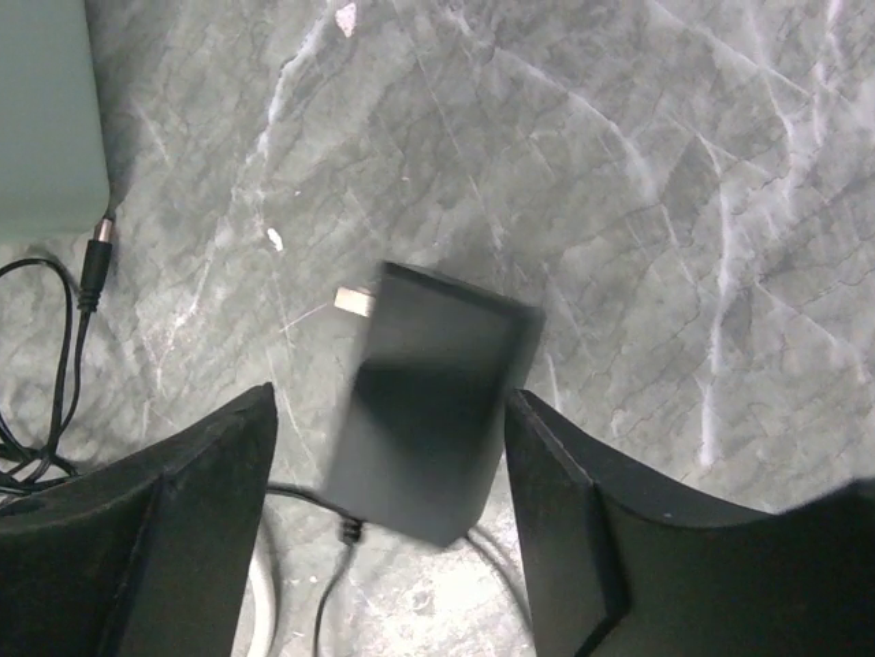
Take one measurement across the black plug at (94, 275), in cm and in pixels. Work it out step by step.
Real span ≈ 3.6 cm
Opposite edges: (87, 313), (106, 216)
Span in the image = sqrt((106 - 87)^2 + (313 - 216)^2) = 99 px
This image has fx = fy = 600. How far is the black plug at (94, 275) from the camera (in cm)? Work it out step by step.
Depth = focal length * real span / span in the image = 600 * 3.6 / 99 = 21.8 cm
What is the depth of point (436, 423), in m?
0.163
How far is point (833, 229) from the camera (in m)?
0.163
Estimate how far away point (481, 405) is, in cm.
16.0
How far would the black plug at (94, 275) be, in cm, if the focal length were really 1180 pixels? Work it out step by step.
Depth = focal length * real span / span in the image = 1180 * 3.6 / 99 = 42.9 cm
